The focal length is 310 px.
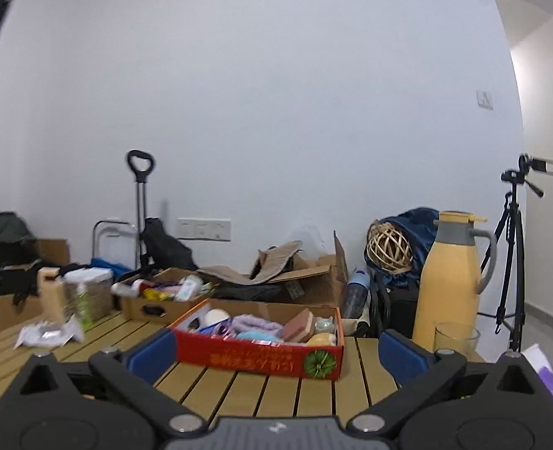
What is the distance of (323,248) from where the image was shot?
3.995 ft

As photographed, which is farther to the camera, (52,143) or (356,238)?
(52,143)

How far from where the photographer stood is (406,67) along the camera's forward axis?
47.17 inches

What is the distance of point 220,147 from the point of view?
1.332m

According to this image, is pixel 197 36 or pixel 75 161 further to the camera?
pixel 75 161

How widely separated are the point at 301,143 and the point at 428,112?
0.591 m

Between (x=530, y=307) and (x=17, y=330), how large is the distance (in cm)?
313.6

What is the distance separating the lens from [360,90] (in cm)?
123.5

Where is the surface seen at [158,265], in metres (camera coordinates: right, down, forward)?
(-0.454, 0.146, 1.129)

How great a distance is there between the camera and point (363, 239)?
125.0 cm

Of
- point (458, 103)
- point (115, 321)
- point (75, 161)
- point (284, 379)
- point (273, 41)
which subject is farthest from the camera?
point (75, 161)

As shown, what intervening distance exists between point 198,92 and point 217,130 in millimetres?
225

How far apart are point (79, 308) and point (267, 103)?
1076 millimetres

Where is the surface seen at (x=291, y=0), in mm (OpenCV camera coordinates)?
(71, -1129, 1256)

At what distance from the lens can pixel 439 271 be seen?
544 mm

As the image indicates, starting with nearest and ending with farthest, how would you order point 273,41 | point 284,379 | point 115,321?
point 284,379 → point 115,321 → point 273,41

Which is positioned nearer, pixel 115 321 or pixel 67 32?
pixel 115 321

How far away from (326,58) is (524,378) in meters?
1.440

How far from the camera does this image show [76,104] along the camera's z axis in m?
1.434

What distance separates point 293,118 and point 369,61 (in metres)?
0.449

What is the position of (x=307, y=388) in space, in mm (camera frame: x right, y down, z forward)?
(52, 273, 472)

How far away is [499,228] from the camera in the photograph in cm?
93.1

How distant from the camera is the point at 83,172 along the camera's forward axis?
4.713 feet
